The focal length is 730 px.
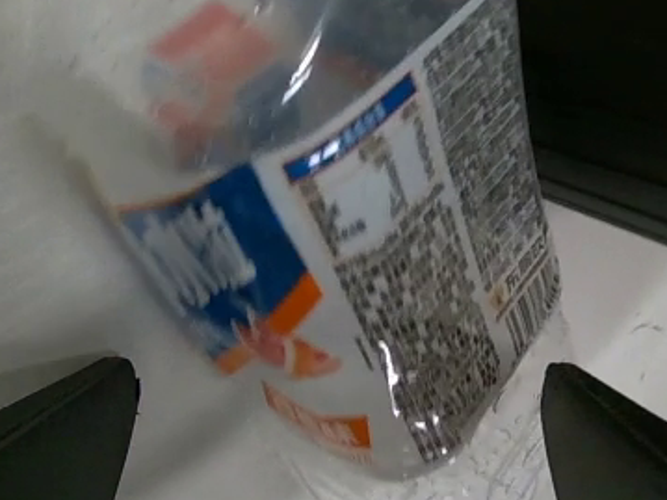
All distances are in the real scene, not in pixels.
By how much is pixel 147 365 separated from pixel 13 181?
49 mm

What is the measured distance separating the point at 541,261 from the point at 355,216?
1.95 inches

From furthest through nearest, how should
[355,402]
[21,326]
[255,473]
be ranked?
[255,473], [21,326], [355,402]

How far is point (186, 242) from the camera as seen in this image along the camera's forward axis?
0.338 ft

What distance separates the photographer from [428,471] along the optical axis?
0.426 ft

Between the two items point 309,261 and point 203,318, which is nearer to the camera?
point 309,261

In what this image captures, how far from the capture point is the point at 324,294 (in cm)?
10.0

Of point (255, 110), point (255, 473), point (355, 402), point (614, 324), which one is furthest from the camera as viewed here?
point (614, 324)

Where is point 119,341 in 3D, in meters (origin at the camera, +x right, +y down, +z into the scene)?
(-0.044, 0.019, 0.150)

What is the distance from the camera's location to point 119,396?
14.2cm

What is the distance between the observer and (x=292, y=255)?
9.6 centimetres

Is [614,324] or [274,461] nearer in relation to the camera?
[274,461]

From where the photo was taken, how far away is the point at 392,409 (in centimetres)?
11.6

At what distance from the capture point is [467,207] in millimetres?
107

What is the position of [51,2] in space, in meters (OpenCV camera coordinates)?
(-0.045, -0.039, 0.120)

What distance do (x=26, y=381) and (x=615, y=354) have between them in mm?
263

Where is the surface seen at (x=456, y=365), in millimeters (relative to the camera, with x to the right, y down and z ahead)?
(20, 19, 118)

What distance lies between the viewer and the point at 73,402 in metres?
0.120

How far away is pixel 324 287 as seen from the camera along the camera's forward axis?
0.099 metres

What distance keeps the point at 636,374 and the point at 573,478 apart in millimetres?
250

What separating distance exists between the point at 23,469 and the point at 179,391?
0.063m

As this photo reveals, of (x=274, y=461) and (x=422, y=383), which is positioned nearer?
(x=422, y=383)

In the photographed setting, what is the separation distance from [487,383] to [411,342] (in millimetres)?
25
